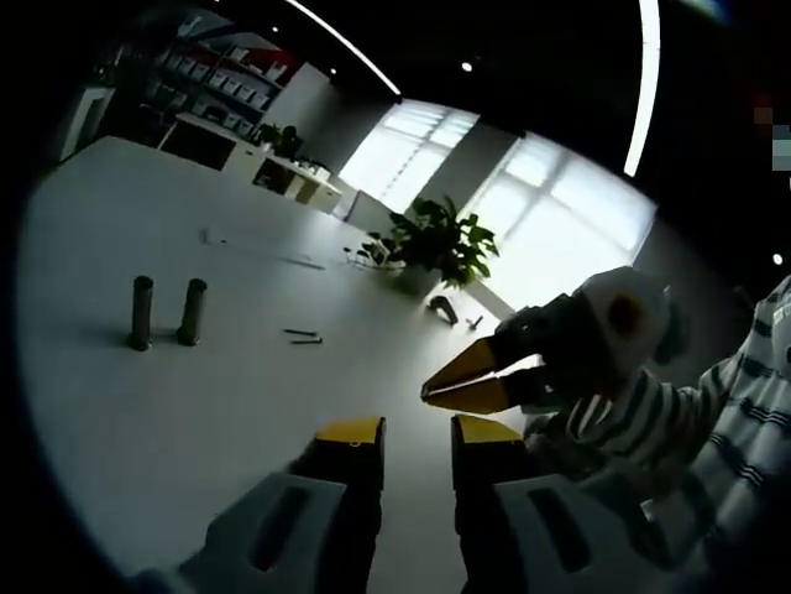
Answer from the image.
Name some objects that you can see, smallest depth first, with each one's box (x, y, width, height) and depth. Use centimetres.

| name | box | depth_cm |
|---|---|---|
| metal cylinder | [177, 278, 31, 68] | 17.6 |
| green potted plant | [357, 197, 142, 100] | 85.9 |
| white cabinet | [221, 142, 45, 41] | 200.1 |
| green potted plant | [252, 124, 30, 26] | 228.9 |
| green potted plant | [273, 125, 27, 35] | 282.3 |
| white cabinet | [309, 186, 33, 28] | 296.6 |

